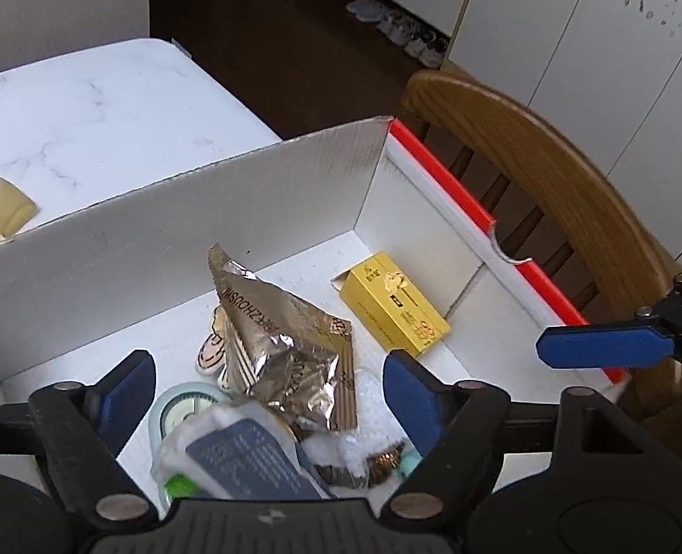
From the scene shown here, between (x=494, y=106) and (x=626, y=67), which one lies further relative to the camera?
(x=626, y=67)

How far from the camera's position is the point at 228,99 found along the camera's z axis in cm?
44.7

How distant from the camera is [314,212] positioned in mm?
331

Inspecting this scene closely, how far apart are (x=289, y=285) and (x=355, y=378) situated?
9.1 centimetres

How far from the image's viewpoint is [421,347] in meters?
0.30

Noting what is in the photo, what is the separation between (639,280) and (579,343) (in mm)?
310

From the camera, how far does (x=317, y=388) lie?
9.85 inches

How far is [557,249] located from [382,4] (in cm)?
204.6

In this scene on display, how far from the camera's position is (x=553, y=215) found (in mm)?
514

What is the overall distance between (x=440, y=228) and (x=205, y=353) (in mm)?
158

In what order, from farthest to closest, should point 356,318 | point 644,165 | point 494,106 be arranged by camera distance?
1. point 644,165
2. point 494,106
3. point 356,318

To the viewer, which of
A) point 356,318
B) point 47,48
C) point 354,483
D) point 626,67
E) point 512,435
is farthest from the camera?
point 626,67

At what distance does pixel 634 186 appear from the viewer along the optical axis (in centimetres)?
157.0

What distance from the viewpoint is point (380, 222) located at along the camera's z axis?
0.35 metres

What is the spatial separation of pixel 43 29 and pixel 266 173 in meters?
1.12

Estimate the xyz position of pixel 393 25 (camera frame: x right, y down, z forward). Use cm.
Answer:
(26.9, -113.5, 207.7)

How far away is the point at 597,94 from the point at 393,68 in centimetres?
87.5

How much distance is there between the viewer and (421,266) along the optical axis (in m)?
0.33

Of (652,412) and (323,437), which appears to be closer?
(323,437)

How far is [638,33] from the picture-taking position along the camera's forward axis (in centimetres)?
129.0

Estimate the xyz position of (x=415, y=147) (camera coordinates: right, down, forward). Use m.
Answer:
(0.046, -0.077, 0.293)

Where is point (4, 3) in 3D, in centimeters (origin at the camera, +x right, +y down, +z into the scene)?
(-76.1, -63.1, 83.4)

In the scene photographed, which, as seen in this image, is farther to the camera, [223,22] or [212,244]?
[223,22]
